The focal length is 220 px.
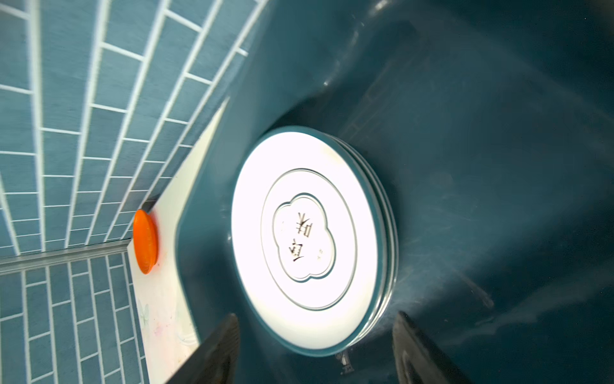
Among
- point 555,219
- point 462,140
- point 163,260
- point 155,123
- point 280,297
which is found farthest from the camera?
point 163,260

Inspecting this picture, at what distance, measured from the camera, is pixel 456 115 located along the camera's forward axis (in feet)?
0.47

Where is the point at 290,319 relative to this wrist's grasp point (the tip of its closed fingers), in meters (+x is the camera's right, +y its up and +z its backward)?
(-0.019, -0.054, -0.109)

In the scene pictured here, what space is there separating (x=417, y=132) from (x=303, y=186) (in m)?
0.10

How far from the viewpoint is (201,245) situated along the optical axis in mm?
277

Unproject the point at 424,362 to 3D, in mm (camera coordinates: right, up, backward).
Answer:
(36, -48, -69)

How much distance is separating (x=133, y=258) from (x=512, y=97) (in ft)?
2.95

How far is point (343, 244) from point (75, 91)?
358 millimetres

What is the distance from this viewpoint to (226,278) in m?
0.28

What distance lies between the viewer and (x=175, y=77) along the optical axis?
0.954ft

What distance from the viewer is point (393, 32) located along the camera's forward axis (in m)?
0.16

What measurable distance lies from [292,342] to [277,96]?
8.20 inches

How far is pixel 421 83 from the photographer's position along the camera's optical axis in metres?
0.15

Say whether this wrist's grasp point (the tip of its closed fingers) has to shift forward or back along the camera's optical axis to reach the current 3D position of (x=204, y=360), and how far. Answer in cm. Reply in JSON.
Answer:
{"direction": "back", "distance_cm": 3.0}

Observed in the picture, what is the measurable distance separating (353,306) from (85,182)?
0.54 m

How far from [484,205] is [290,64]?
0.17 metres

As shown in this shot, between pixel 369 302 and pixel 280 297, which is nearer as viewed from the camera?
pixel 369 302

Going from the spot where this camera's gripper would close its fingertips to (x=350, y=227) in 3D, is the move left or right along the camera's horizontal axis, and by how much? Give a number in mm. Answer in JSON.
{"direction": "right", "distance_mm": 29}

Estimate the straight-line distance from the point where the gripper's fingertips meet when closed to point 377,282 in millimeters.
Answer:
61

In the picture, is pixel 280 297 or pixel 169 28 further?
pixel 169 28

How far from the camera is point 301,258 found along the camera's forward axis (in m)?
0.20

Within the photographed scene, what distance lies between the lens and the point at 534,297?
11.9cm

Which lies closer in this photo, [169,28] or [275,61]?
[275,61]

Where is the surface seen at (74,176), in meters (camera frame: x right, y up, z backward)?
(-0.426, 0.041, -0.386)

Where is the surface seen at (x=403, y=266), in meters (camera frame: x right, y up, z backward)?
(0.072, -0.048, -0.169)

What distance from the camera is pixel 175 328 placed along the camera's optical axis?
476 mm

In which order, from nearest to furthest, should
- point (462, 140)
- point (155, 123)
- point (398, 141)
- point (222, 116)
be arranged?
point (462, 140)
point (398, 141)
point (222, 116)
point (155, 123)
